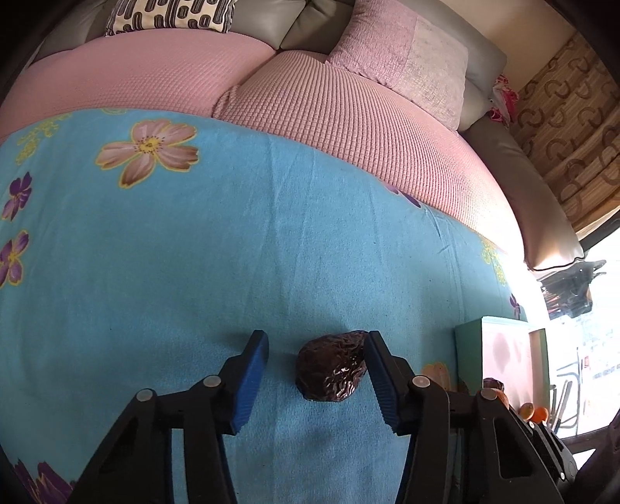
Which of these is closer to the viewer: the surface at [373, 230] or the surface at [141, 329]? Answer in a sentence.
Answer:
In the depth comparison of the surface at [373, 230] and the surface at [141, 329], the closer one is the surface at [141, 329].
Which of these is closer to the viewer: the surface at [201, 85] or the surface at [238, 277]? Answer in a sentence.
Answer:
In the depth comparison of the surface at [201, 85] and the surface at [238, 277], the closer one is the surface at [238, 277].
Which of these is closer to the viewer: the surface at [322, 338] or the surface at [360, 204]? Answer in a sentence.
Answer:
In the depth comparison of the surface at [322, 338] and the surface at [360, 204], the closer one is the surface at [322, 338].
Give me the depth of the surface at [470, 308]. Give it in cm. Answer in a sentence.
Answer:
The distance between the lens and the surface at [470, 308] is 21.7 centimeters.
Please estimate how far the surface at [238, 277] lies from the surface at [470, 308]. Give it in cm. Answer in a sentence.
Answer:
The distance of the surface at [238, 277] from the surface at [470, 308] is about 23.2 centimeters.
